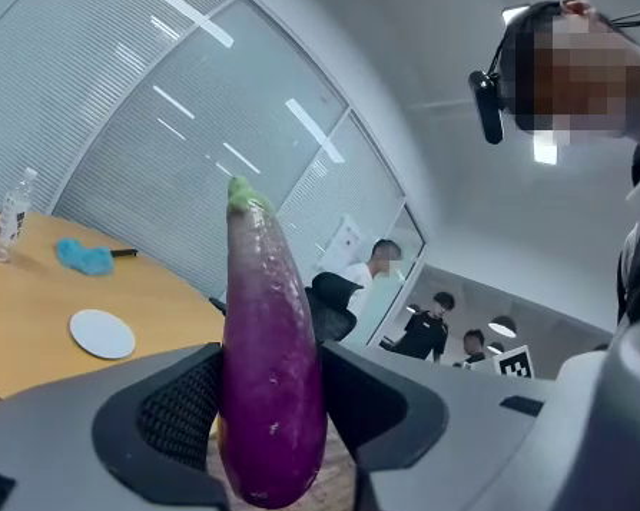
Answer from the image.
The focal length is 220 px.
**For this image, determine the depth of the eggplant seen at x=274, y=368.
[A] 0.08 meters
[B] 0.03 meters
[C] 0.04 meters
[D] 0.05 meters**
A

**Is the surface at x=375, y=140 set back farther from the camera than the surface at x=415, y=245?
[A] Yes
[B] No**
B

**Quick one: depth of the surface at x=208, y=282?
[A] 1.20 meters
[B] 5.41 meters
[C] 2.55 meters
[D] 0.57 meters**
A

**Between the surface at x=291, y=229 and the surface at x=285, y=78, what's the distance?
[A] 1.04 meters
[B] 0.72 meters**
A

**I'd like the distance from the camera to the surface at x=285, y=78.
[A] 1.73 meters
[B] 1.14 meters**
B

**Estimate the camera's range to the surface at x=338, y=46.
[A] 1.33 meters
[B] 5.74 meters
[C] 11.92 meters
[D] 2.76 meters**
A

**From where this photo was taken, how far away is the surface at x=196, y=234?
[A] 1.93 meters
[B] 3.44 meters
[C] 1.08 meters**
C

